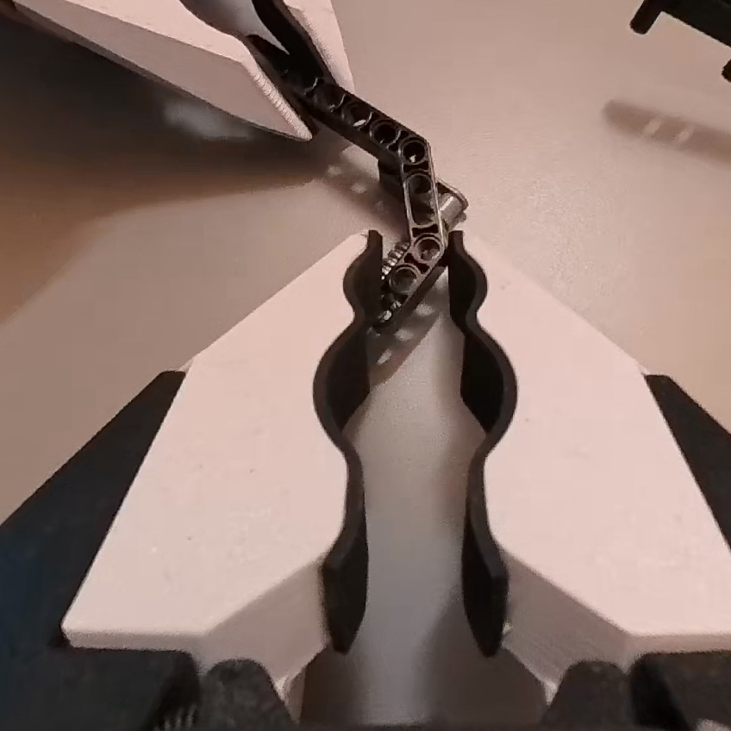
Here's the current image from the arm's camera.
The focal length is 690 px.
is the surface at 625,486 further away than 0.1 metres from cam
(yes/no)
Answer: no
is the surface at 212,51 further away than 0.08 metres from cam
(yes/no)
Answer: yes
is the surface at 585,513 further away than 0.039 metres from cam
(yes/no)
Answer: yes
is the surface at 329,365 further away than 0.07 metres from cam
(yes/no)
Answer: yes
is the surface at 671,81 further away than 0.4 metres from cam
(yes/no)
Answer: no
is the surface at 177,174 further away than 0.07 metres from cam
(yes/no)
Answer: yes
